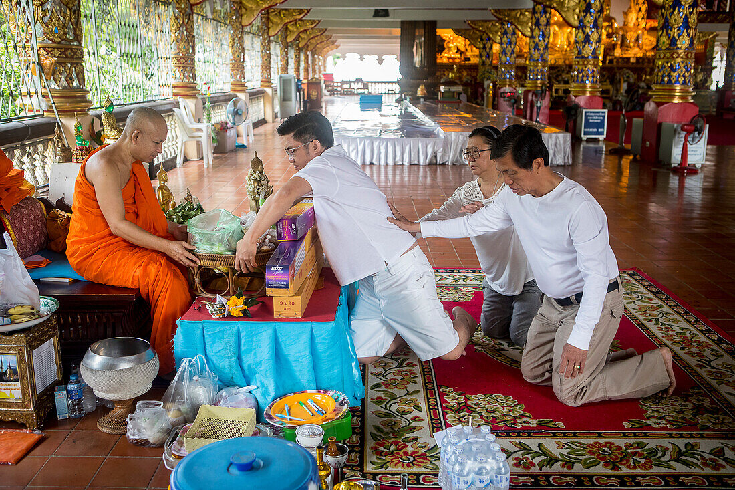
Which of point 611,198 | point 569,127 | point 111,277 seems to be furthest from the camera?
point 569,127

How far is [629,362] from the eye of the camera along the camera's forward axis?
2688mm

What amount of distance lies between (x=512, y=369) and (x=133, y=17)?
8148mm

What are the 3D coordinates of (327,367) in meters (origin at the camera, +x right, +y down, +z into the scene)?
(-0.17, 0.51, 2.57)

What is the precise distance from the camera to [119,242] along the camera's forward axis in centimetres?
293

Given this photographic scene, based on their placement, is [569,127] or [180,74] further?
[569,127]

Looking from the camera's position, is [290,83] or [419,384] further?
[290,83]

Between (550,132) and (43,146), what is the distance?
7650 mm

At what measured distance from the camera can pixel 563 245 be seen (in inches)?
99.0

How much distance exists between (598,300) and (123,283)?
2.07m

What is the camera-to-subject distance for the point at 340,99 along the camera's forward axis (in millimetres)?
28078

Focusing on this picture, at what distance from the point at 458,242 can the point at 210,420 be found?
11.3ft

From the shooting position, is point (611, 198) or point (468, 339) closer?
point (468, 339)

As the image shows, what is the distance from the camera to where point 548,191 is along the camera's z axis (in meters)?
2.52

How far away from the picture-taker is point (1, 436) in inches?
95.3

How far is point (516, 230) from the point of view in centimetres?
283

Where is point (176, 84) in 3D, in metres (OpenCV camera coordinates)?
(-3.09, -2.60, 10.05)

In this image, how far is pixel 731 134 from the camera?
595 inches

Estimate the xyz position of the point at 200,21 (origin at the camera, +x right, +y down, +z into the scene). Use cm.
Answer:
(-341, -456, 1269)

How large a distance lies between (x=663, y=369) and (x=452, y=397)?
0.93 meters

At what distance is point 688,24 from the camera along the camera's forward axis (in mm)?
9719

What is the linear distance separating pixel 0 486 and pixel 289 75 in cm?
1758

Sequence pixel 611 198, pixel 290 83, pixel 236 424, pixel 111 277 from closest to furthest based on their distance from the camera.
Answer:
pixel 236 424
pixel 111 277
pixel 611 198
pixel 290 83
